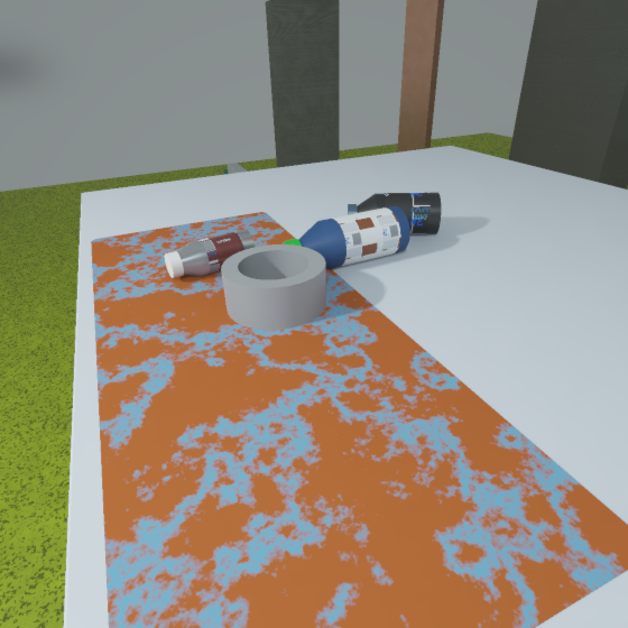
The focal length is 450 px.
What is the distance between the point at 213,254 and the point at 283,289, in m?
0.157

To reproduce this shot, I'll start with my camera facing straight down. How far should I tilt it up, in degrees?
59

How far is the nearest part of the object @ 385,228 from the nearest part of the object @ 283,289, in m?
0.005

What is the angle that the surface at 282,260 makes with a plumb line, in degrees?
0

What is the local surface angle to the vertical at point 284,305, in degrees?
0

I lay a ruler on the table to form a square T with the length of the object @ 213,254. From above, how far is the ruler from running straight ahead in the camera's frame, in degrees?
33

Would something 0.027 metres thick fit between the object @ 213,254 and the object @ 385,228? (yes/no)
Yes

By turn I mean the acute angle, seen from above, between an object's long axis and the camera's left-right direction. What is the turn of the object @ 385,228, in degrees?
26

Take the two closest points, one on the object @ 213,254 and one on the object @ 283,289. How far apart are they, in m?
0.047

